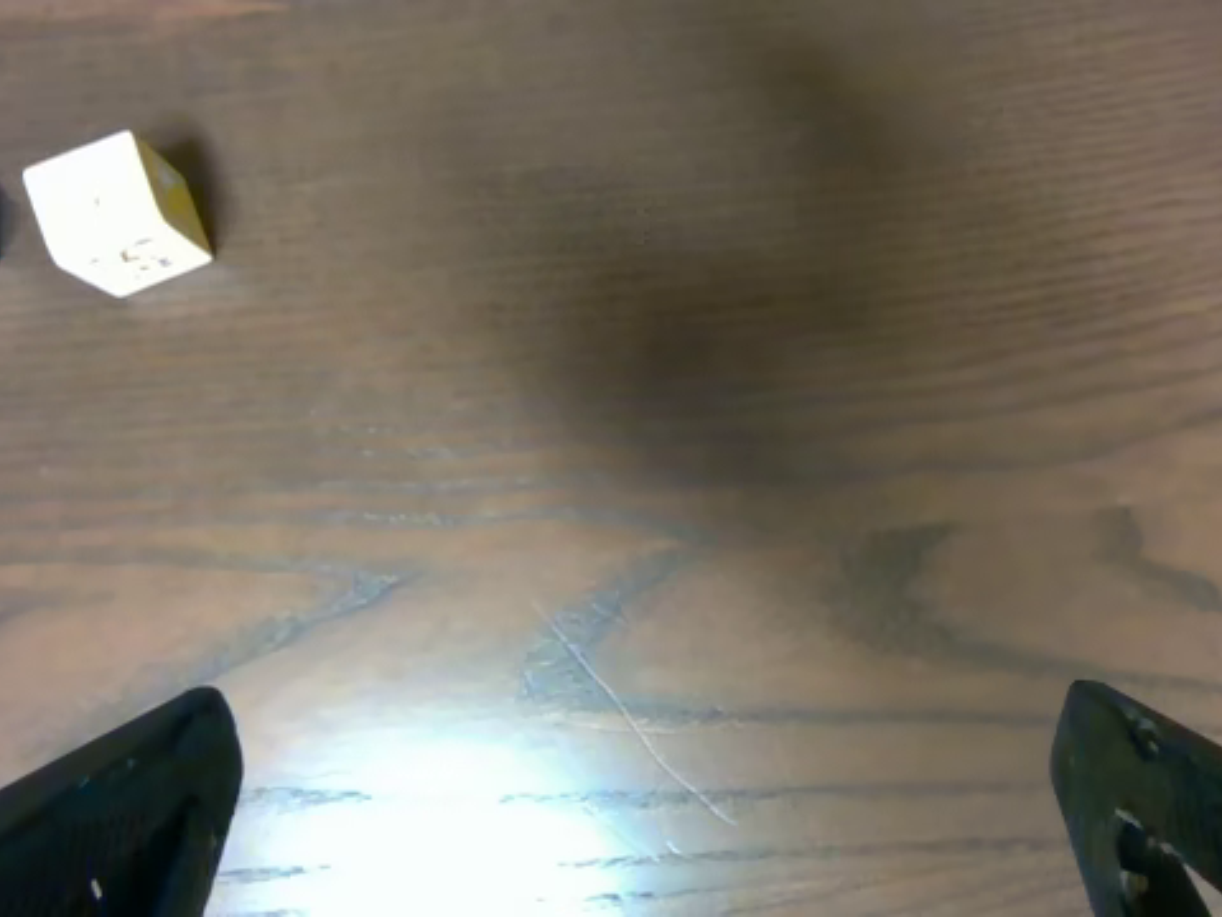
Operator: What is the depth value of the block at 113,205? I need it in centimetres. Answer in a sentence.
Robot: The block at 113,205 sits 21.9 cm from the camera.
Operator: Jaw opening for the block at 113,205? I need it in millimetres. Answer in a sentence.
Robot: To grasp the block at 113,205, the gripper must open about 40 mm.
